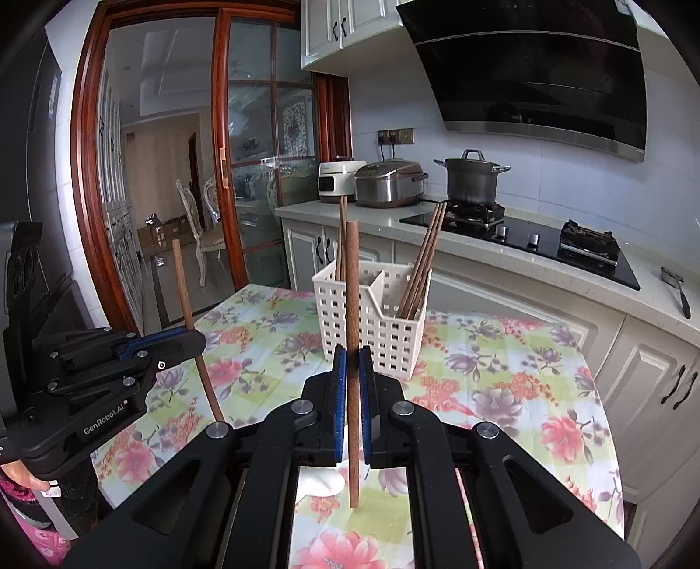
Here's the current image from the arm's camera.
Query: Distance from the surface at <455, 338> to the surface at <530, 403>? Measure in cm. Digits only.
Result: 19
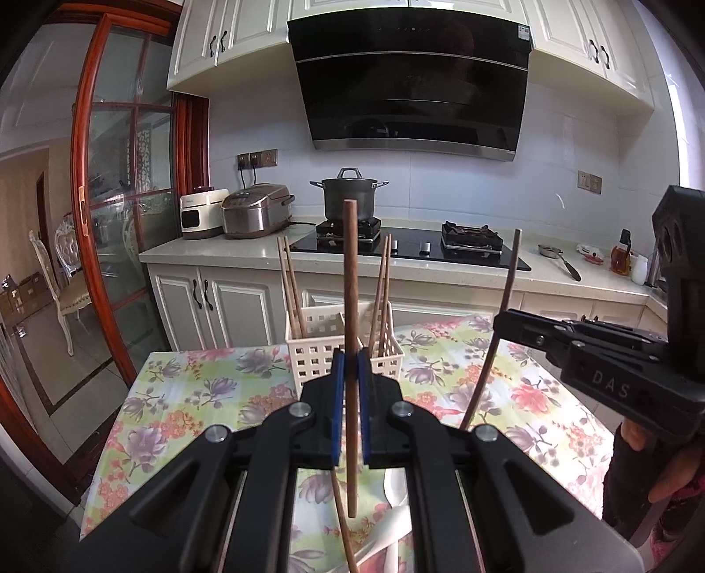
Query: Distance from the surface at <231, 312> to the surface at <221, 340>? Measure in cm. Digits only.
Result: 18
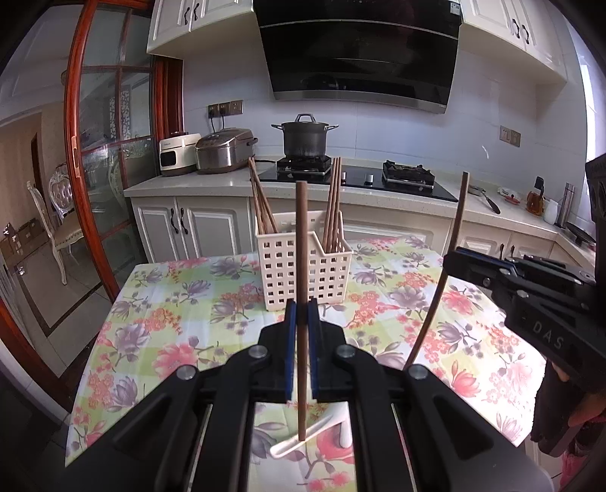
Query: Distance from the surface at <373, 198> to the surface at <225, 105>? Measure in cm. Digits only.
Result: 113
